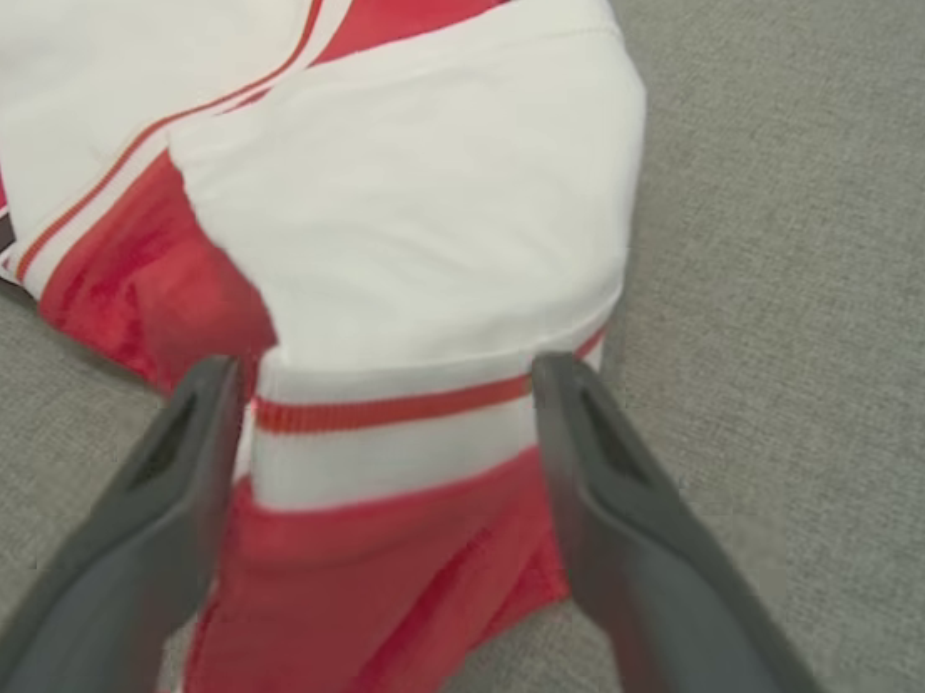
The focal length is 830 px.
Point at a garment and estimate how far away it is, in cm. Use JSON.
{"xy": [271, 144], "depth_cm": 17.2}
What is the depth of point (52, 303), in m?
0.203
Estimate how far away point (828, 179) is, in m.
0.216
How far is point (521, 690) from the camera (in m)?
0.148
